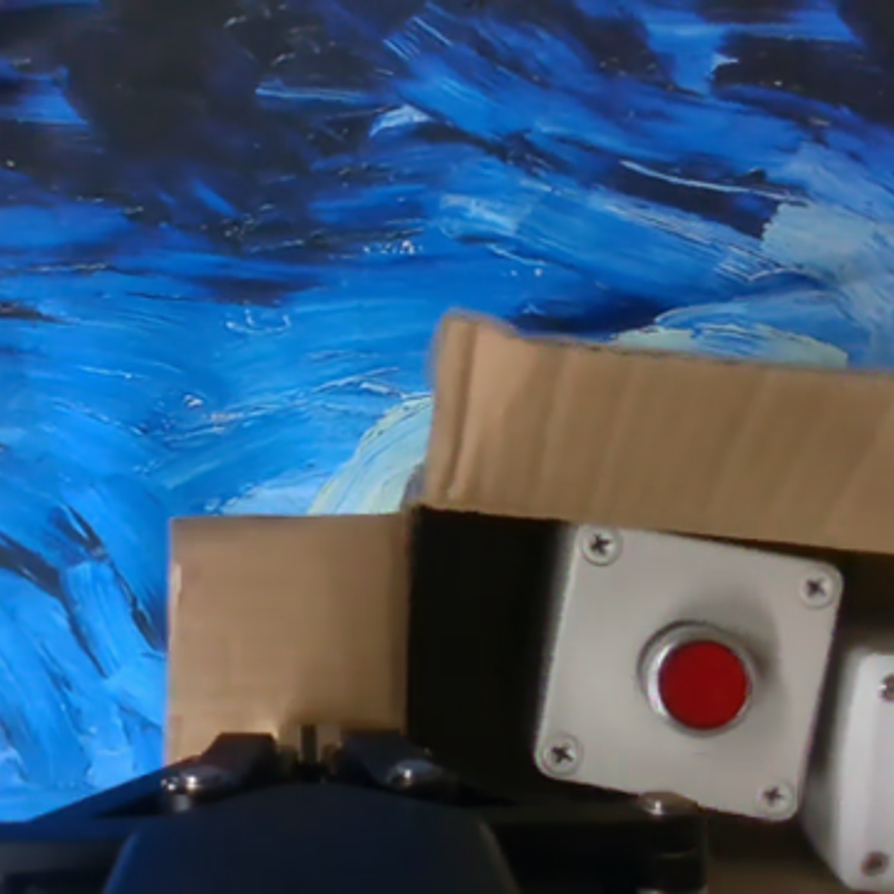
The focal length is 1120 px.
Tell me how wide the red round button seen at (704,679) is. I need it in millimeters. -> ~24 millimeters
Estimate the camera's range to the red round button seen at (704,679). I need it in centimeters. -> ~29.9 centimeters
